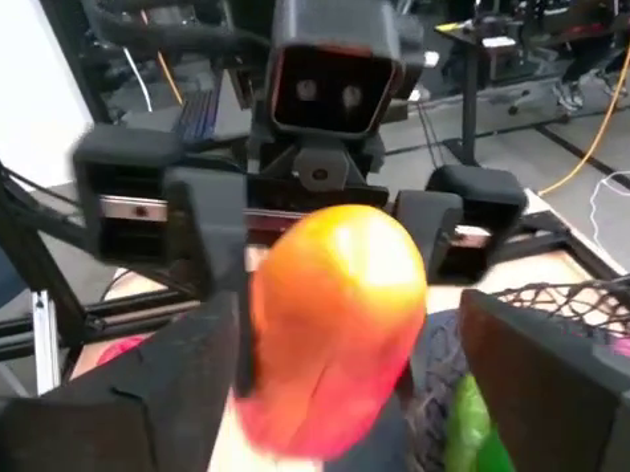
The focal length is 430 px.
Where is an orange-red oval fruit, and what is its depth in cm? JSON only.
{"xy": [338, 313], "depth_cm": 10.6}
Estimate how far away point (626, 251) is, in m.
1.816
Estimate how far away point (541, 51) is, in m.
2.769
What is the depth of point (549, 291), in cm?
48.3
